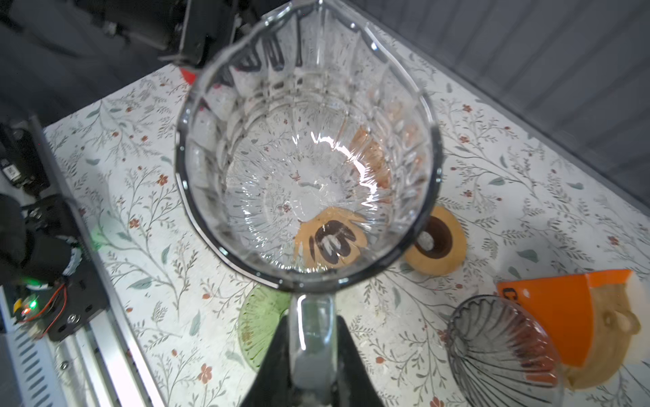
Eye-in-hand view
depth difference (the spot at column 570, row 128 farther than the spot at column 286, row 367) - 14.1 inches.
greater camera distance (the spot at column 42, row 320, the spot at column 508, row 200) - The spot at column 508, row 200.
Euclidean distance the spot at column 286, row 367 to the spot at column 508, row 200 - 18.4 inches.
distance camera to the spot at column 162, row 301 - 12.7 inches.
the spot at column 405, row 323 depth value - 12.4 inches.
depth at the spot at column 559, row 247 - 14.0 inches.
